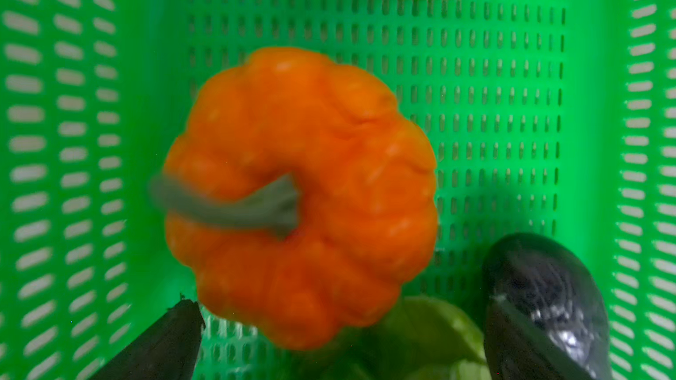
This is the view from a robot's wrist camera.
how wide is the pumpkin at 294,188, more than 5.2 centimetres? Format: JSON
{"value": true}
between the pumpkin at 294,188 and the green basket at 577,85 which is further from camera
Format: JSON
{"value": "green basket"}
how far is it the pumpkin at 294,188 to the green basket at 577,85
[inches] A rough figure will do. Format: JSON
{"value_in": 6}
